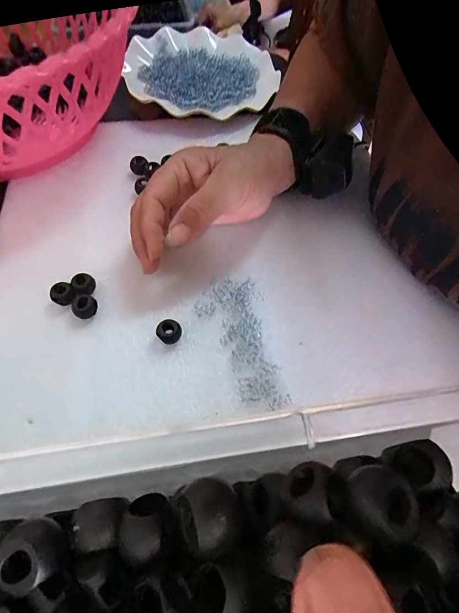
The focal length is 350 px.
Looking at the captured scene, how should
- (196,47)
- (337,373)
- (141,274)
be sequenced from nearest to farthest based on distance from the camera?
(337,373), (141,274), (196,47)

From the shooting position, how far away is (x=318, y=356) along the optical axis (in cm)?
24.3

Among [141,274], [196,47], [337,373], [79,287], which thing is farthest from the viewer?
[196,47]

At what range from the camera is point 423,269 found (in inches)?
9.90

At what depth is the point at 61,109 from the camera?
0.906 feet

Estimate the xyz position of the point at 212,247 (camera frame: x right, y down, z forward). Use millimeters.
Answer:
(-15, -51, 298)

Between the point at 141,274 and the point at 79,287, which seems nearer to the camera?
the point at 79,287

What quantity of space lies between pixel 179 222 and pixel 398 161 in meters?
0.168

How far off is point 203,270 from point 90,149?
195mm

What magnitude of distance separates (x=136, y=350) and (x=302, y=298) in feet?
0.428

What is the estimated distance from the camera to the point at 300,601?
2.88 inches

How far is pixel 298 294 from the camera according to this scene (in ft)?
0.876

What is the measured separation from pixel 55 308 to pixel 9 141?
13.8 centimetres

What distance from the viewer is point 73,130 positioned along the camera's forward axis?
0.313 metres

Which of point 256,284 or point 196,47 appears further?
point 196,47

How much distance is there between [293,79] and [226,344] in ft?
0.860

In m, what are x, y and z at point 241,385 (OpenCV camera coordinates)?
(0.009, 0.054, 0.238)

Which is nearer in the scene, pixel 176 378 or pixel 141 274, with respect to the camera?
pixel 176 378

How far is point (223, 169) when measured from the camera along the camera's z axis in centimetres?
24.3

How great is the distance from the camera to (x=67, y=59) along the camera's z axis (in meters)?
0.234

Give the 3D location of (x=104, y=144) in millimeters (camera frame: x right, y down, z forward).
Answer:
(-132, -171, 365)

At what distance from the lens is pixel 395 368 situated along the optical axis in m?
0.231

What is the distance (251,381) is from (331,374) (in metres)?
0.055
